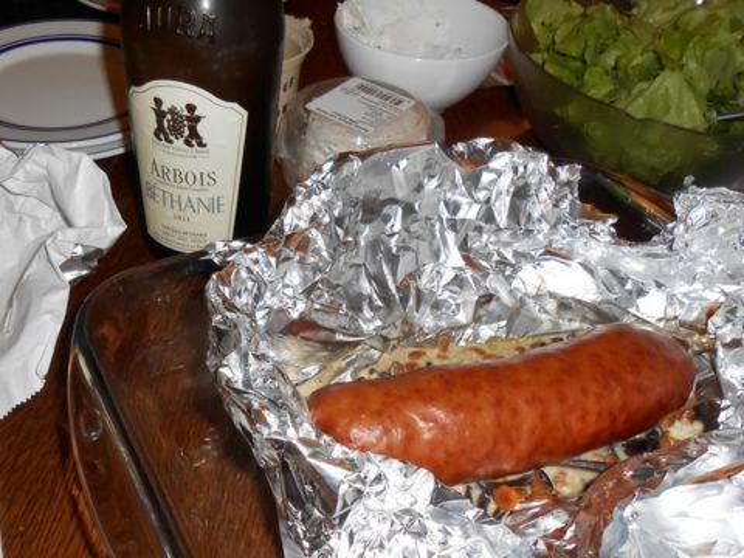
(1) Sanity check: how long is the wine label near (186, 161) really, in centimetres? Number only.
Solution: 9.7
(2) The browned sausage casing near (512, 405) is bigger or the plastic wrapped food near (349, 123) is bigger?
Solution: browned sausage casing
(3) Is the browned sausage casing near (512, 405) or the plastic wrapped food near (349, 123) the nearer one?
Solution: browned sausage casing
